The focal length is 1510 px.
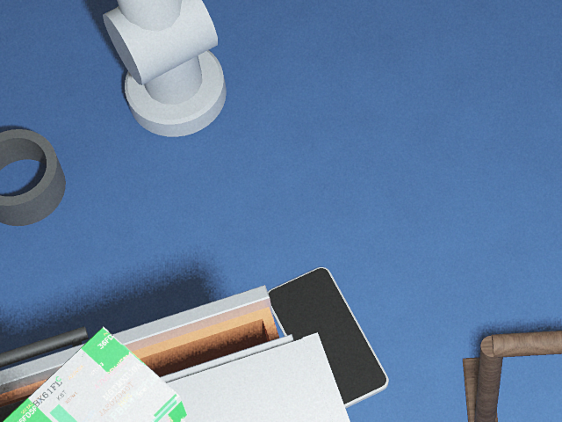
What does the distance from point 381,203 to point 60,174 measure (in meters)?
0.363

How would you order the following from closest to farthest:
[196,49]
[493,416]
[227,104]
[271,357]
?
[271,357] → [493,416] → [196,49] → [227,104]

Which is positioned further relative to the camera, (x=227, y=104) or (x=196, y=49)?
(x=227, y=104)

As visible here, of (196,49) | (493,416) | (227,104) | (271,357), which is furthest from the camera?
(227,104)

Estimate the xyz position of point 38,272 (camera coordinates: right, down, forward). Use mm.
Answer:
(-270, 69, 1676)

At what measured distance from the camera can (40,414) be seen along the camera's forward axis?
80.0 centimetres

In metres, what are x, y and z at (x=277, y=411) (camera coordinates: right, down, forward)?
(-0.002, 0.134, 1.014)

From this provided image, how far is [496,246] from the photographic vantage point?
5.396 ft

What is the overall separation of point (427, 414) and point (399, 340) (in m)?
0.087

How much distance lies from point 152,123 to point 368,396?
16.10 inches

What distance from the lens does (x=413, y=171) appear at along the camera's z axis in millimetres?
1698

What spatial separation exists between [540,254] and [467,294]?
93 mm

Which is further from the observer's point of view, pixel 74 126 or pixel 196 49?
pixel 74 126

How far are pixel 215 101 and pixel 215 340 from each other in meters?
0.575

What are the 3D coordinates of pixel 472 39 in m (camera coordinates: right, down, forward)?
(0.226, -0.202, 1.777)

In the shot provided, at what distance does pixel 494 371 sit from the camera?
137.4cm

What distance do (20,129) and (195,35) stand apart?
24.0 centimetres

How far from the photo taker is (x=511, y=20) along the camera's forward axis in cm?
178.6

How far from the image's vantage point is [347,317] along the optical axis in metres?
1.610

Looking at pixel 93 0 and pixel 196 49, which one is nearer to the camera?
pixel 196 49

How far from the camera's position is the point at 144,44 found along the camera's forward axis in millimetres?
1609

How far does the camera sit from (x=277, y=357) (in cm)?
103.3

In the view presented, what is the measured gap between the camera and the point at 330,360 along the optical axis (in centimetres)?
158.8
